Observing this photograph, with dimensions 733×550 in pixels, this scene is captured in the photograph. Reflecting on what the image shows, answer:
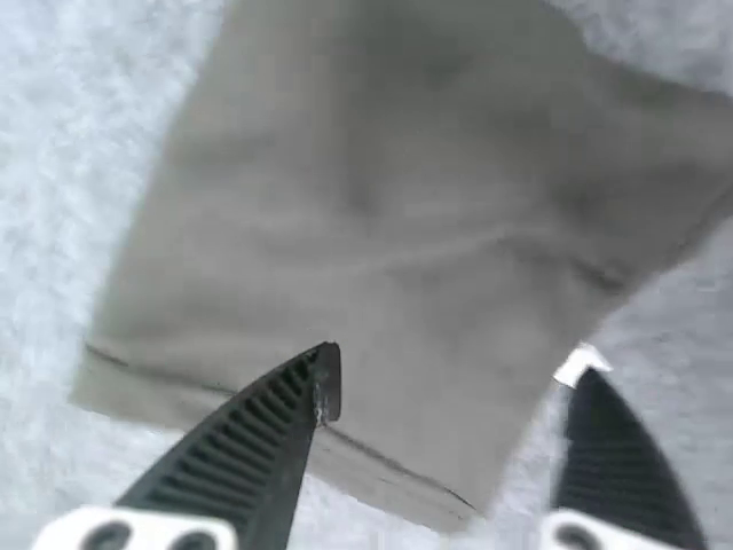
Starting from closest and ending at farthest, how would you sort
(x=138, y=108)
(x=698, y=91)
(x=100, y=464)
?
1. (x=698, y=91)
2. (x=138, y=108)
3. (x=100, y=464)

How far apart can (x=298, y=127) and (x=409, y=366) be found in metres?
0.096

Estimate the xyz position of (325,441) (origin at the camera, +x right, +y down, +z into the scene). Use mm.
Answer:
(-22, 69, 214)

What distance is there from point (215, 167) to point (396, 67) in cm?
7.2

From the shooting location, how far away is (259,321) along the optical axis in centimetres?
20.0

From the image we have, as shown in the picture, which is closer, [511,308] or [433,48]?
[433,48]

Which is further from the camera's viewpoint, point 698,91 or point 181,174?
point 181,174

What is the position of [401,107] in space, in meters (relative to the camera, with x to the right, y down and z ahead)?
(0.008, -0.055, 0.170)

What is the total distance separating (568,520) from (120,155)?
0.596 ft

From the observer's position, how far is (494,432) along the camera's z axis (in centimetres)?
20.3

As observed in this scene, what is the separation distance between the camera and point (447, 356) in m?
0.195

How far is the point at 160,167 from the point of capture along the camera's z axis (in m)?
0.186

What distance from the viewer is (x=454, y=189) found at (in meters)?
0.176

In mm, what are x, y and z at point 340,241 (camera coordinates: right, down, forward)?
(-14, -12, 187)

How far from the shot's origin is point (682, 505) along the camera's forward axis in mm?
79

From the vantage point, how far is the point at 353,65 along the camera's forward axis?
16.7 cm

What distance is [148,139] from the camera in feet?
0.601

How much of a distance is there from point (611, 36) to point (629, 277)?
78 mm

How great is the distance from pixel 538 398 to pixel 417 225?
81 mm

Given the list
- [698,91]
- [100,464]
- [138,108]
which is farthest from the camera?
[100,464]

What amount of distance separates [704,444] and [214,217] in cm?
20.1

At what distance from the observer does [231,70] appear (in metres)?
0.172

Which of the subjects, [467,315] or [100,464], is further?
[100,464]
